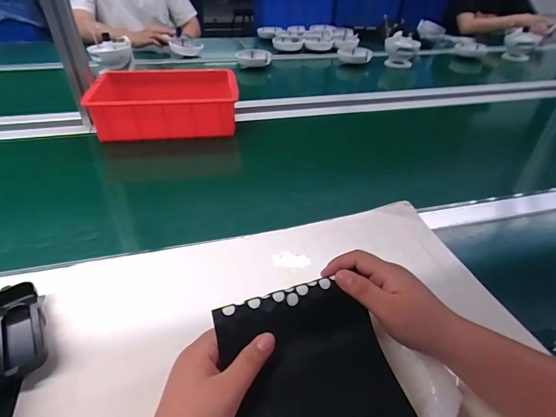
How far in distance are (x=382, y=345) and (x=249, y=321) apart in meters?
0.126

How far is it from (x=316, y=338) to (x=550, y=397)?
17.6 centimetres

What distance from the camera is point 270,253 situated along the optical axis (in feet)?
1.478

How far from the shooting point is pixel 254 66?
1.079 m

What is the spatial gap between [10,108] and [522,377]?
6.480 feet

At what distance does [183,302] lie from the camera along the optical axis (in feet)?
1.280

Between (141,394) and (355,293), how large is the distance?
211 mm

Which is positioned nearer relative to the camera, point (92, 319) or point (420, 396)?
point (420, 396)

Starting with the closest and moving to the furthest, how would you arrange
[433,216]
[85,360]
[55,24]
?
[85,360]
[433,216]
[55,24]

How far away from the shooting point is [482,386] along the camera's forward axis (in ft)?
0.904

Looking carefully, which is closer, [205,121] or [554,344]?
[554,344]

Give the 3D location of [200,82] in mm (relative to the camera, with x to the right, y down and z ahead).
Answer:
(-184, -299, 816)

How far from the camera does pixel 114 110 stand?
2.130 ft

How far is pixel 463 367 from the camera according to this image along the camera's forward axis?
0.276 metres

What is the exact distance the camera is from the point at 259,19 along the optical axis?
2.226 m

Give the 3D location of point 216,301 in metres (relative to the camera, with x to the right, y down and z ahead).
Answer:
(-0.069, 0.106, 0.388)

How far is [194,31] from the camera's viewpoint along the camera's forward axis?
5.250 feet

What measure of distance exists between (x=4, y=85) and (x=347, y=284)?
182.8 cm

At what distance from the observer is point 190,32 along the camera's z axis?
159.1cm

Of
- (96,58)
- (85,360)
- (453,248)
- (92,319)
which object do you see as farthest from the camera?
(96,58)

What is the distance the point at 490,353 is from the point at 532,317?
172mm

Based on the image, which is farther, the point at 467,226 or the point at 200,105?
the point at 200,105

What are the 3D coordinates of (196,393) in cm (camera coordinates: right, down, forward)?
(-5.8, 13.2, 24.6)
